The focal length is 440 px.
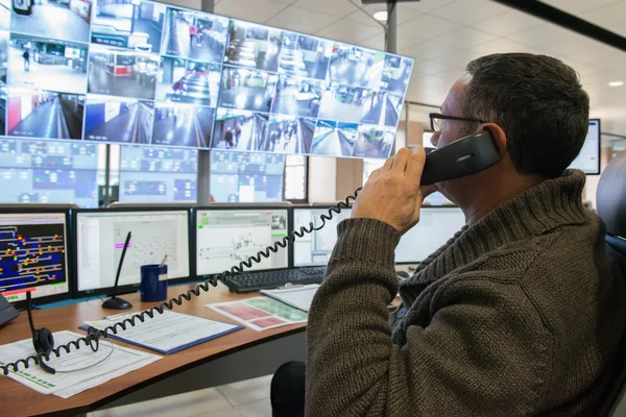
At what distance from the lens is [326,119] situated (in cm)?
291

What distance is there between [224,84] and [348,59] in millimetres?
873

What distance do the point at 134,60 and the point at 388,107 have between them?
5.60 feet

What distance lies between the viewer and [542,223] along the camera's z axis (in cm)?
78

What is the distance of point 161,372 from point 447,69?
5725mm

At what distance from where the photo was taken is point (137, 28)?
2.20 meters

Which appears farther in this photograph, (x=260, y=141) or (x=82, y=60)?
(x=260, y=141)

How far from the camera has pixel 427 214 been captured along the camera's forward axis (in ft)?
7.58

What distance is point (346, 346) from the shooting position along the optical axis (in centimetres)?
69

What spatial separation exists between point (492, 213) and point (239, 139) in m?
1.97

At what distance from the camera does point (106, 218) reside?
1614mm

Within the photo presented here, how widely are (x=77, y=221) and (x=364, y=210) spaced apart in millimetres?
1159

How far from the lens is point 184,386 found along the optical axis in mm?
1997

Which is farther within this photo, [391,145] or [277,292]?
[391,145]

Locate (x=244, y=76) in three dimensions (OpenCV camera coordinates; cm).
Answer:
(-40, -76, 255)

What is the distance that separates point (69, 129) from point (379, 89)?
1.93 m

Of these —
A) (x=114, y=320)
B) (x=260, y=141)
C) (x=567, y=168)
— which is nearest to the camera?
(x=567, y=168)

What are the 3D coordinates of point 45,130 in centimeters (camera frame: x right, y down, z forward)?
(-127, -37, 209)

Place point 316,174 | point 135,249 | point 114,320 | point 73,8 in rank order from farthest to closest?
point 316,174, point 73,8, point 135,249, point 114,320

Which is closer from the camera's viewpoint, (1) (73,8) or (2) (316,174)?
(1) (73,8)

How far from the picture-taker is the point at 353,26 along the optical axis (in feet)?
14.3

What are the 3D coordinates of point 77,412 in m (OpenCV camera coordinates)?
(-0.45, 0.39, 0.85)

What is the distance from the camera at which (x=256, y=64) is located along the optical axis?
101 inches
